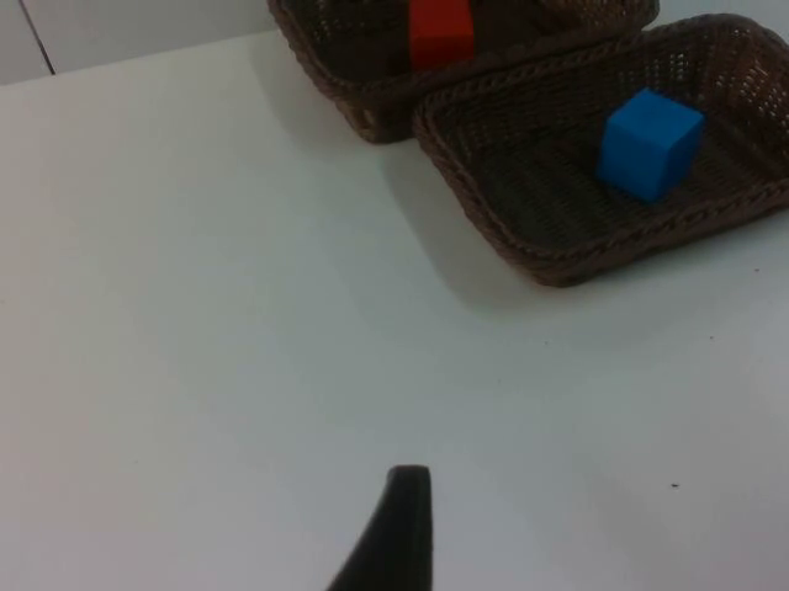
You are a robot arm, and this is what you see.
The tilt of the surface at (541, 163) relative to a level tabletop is 0 degrees.
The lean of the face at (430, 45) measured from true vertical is 4 degrees.
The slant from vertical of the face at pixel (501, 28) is 90 degrees.
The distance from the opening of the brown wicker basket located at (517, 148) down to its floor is 5cm.
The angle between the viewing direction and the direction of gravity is 41 degrees.
